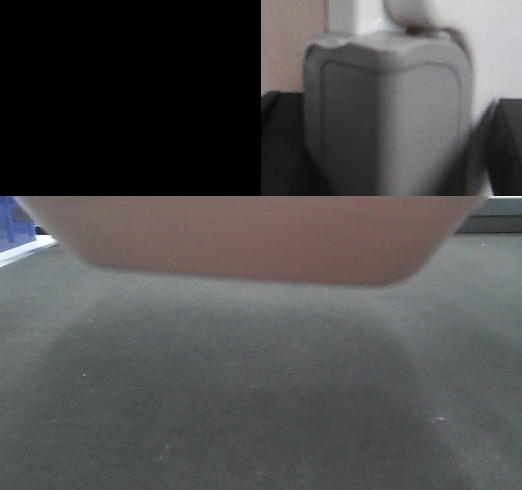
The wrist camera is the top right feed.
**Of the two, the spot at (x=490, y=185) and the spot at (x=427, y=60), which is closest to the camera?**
the spot at (x=427, y=60)

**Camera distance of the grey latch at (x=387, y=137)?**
88 millimeters

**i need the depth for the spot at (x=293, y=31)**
103 millimeters

